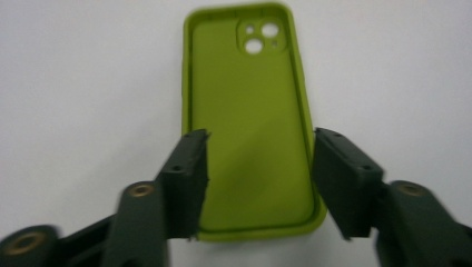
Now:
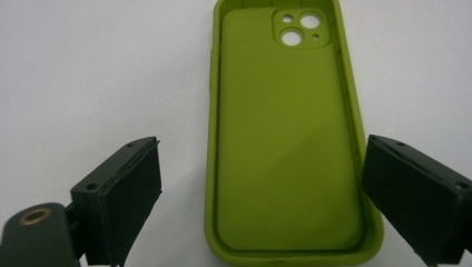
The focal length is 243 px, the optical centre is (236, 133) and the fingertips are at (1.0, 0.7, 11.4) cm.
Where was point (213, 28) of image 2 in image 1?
[183, 41]
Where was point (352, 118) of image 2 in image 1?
[303, 114]
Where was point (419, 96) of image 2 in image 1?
[362, 91]
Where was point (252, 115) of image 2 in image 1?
[220, 116]
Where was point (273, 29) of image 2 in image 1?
[237, 39]
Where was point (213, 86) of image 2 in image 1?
[185, 92]
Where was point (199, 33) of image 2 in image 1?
[172, 46]
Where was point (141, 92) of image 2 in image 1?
[124, 102]
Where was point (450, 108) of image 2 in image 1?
[388, 101]
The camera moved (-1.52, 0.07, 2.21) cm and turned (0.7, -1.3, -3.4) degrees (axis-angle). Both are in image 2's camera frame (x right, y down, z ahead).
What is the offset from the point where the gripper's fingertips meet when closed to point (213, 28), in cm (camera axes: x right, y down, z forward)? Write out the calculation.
Match in image 1: (183, 41)
Lens distortion: small
With the camera's turn undone = (183, 41) rotated by (-0.7, 1.3, 3.4) degrees = (194, 42)
Parallax in x = 194 − 213 = -19 px
Pixels from centre = 194 − 236 = -42 px
Depth = (focal length × move right − pixels from centre × move ahead) ÷ parallax = (243 × (-1.52) − (-42) × 2.21) ÷ (-19) = (-369.36 − (-92.82)) ÷ (-19) = -276.54 ÷ (-19) = 14.6 cm
Right of the camera = (x − centre x) × depth ÷ focal length = (213 − 236) × 14.6 ÷ 243 = -1.4 cm
Down from the camera = (y − centre y) × depth ÷ focal length = (28 − 133) × 14.6 ÷ 243 = -6.3 cm
Offset = (right, down, depth) − fingertips = (-1.4, -6.3, 14.6) − (1.0, 0.7, 11.4) = (-2.4, -7.0, 3.2) cm
Between the fingers? no
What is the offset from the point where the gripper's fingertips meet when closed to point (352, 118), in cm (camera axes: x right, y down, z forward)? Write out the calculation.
Match in image 1: (303, 114)
Lens distortion: small
With the camera's turn undone = (303, 114) rotated by (-0.7, 1.3, 3.4) degrees = (310, 121)
Parallax in x = 310 − 352 = -42 px
Pixels from centre = 310 − 236 = 74 px
Depth = (focal length × move right − pixels from centre × move ahead) ÷ parallax = (243 × (-1.52) − 74 × 2.21) ÷ (-42) = (-369.36 − 163.54) ÷ (-42) = -532.9 ÷ (-42) = 12.7 cm
Right of the camera = (x − centre x) × depth ÷ focal length = (352 − 236) × 12.7 ÷ 243 = 6.1 cm
Down from the camera = (y − centre y) × depth ÷ focal length = (118 − 133) × 12.7 ÷ 243 = -0.8 cm
Offset = (right, down, depth) − fingertips = (6.1, -0.8, 12.7) − (1.0, 0.7, 11.4) = (5.1, -1.5, 1.3) cm
Between the fingers? no
